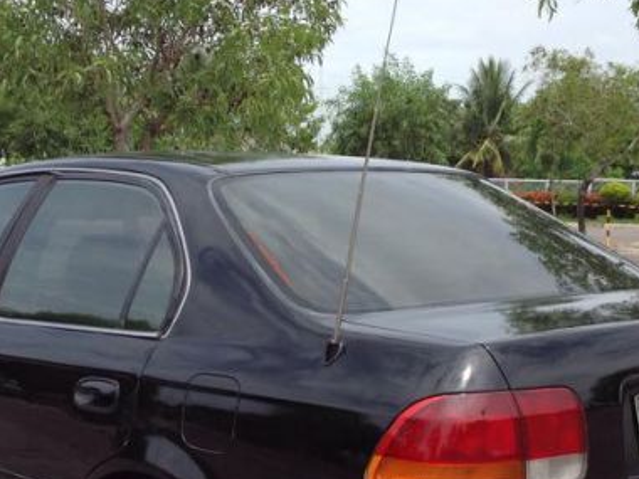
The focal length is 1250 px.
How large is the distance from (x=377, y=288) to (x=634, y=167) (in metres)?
66.3

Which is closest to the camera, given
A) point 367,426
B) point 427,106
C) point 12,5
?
point 367,426

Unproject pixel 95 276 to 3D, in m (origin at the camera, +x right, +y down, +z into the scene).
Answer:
(-0.68, 0.11, 3.75)

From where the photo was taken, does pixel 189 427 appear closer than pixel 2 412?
Yes

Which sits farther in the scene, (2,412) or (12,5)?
(12,5)

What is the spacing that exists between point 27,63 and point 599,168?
93.3 ft

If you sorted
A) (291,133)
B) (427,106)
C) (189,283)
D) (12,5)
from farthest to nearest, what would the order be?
(427,106)
(291,133)
(12,5)
(189,283)

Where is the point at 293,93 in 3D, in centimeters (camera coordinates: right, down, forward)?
(-30, -169, 1463)

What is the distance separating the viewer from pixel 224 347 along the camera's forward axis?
10.4 feet

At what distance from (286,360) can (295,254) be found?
1.51 feet

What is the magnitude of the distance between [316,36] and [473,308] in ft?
38.2

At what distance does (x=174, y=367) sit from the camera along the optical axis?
10.6ft

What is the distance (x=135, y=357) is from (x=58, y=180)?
3.13 ft

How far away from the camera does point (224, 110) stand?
14.6m

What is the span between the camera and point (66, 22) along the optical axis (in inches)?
570

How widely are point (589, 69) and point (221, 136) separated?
26739mm

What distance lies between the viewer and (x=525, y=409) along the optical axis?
2.76 metres

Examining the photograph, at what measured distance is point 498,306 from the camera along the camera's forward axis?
330cm

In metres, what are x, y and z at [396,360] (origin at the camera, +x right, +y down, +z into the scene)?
(0.17, 0.28, 2.83)

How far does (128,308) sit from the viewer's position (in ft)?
11.6

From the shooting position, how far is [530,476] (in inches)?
108

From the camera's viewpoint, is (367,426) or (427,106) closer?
(367,426)

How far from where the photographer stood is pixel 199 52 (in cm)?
1451
